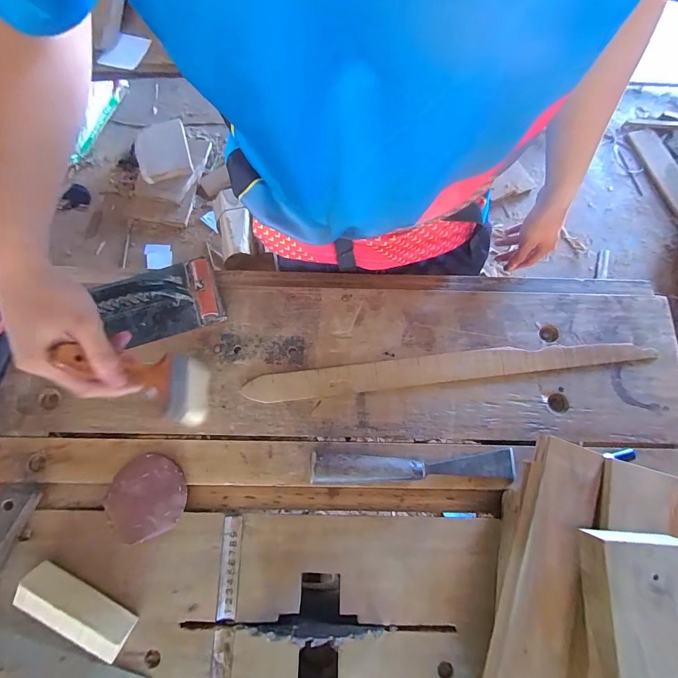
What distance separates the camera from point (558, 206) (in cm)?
49.5

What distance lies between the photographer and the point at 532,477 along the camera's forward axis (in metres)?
0.390

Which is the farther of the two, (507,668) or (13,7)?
(507,668)

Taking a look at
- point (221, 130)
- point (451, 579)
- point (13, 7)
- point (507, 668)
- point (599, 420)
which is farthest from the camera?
point (221, 130)

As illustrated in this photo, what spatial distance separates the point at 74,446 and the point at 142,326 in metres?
0.170

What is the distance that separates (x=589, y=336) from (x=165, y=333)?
0.583 m

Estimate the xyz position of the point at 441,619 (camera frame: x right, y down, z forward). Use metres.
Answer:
(0.118, 0.324, 0.404)

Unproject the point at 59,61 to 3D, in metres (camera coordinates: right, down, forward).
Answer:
(-0.244, -0.242, 0.306)

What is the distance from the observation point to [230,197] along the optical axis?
0.850 metres

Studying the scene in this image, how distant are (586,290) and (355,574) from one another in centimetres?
51.2

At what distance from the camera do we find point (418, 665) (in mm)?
394

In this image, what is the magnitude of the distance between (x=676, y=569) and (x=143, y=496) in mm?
544

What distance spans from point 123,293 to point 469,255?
473 mm

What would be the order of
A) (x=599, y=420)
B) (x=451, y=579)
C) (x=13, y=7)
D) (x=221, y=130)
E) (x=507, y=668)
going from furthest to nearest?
(x=221, y=130)
(x=599, y=420)
(x=451, y=579)
(x=507, y=668)
(x=13, y=7)

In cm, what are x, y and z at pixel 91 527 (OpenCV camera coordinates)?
(-29.5, 22.5, 41.9)

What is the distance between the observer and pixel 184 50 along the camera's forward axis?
0.227 m

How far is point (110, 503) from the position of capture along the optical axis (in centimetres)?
42.2

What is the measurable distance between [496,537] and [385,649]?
17.7cm

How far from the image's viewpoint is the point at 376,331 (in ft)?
1.576

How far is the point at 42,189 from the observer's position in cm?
31.0

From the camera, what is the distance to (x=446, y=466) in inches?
17.24

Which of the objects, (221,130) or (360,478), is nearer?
(360,478)

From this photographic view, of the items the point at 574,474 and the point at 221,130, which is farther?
the point at 221,130
